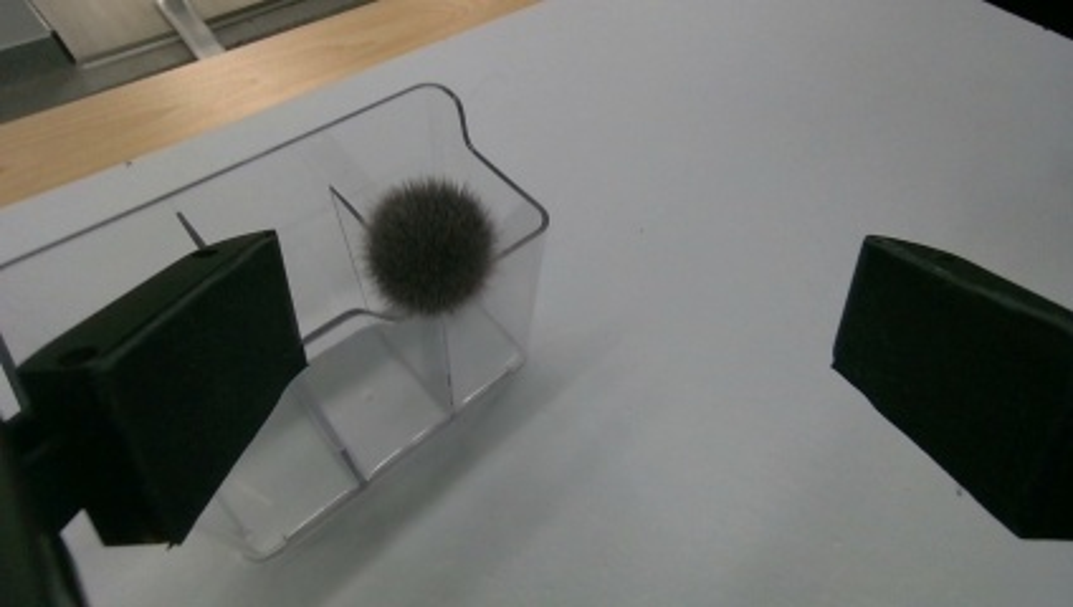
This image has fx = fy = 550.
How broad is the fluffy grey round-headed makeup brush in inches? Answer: About 0.9 inches.
